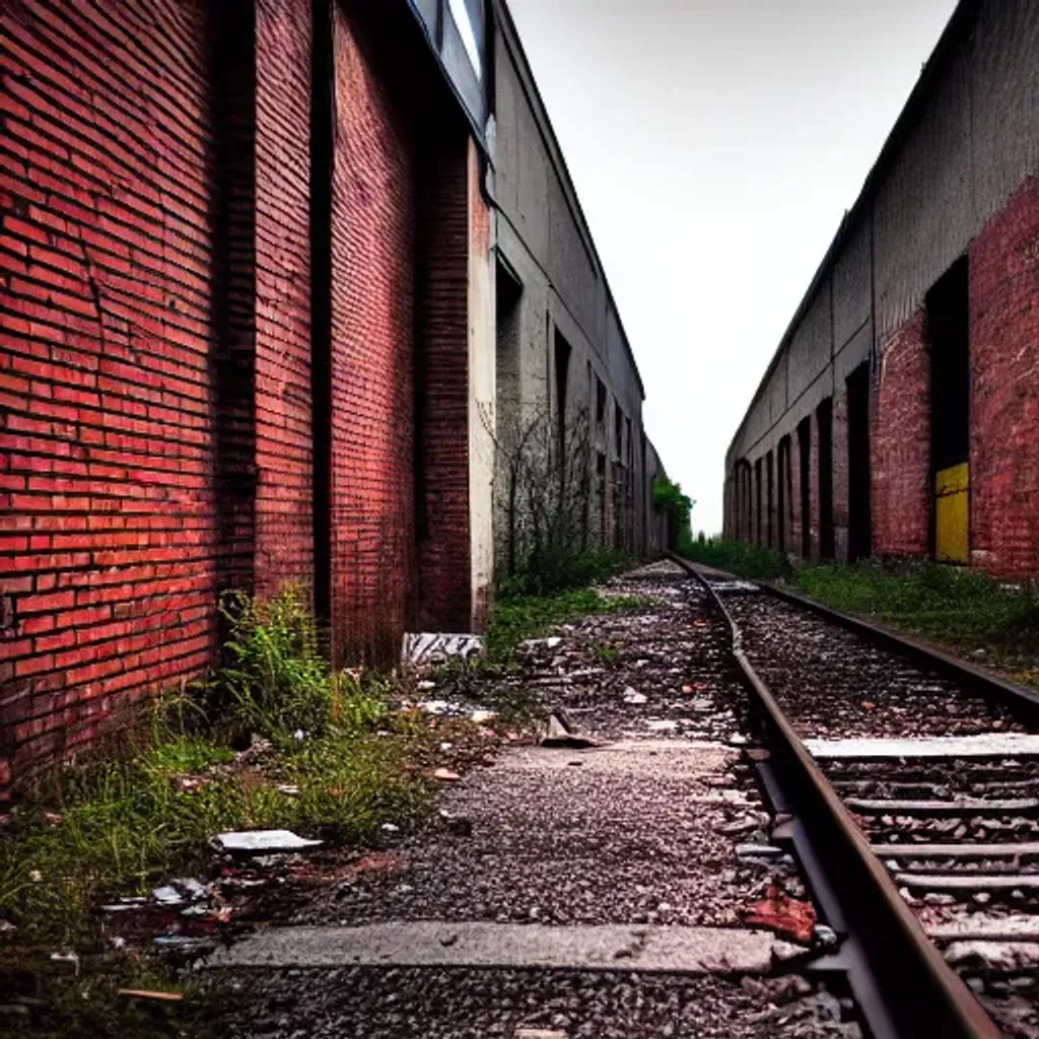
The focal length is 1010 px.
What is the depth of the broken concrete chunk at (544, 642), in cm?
842.2
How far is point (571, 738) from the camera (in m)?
4.691
